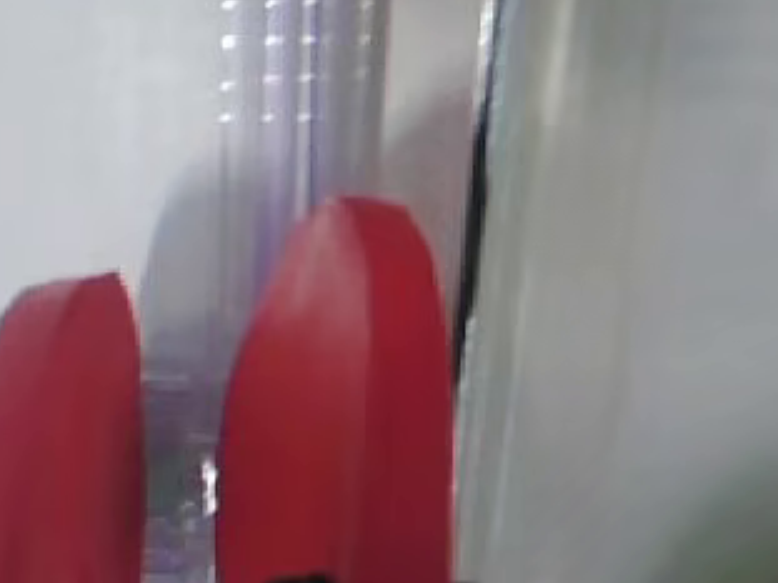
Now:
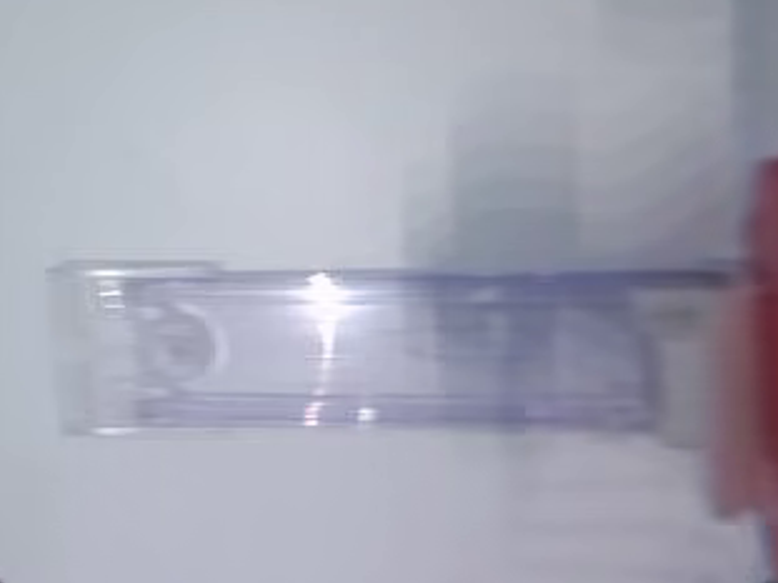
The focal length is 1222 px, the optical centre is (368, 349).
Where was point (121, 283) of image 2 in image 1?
out of view
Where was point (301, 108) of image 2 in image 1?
out of view
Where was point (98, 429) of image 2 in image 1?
out of view
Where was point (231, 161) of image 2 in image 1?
out of view
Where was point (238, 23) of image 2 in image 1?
out of view
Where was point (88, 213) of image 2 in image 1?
out of view
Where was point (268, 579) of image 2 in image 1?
out of view
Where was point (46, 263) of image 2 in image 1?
out of view
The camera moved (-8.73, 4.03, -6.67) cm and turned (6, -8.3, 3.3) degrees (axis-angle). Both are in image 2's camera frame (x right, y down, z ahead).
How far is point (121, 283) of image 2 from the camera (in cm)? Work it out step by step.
Same point in image 1: out of view, so can't triangulate
Estimated depth: about 27.4 cm
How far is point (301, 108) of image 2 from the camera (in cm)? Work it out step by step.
Same point in image 1: out of view, so can't triangulate
Estimated depth: about 25.9 cm
